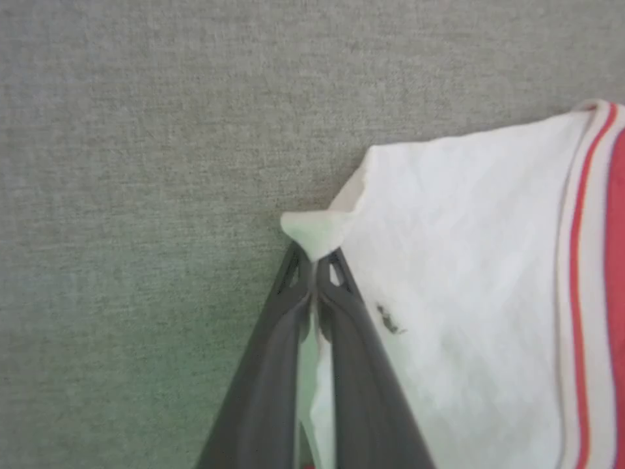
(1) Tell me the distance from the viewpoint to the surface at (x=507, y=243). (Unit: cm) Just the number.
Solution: 11.6
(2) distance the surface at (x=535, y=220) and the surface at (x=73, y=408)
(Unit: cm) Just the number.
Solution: 17.0
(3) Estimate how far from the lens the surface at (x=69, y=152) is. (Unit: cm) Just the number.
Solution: 8.8
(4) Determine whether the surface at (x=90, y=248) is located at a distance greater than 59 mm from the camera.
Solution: yes
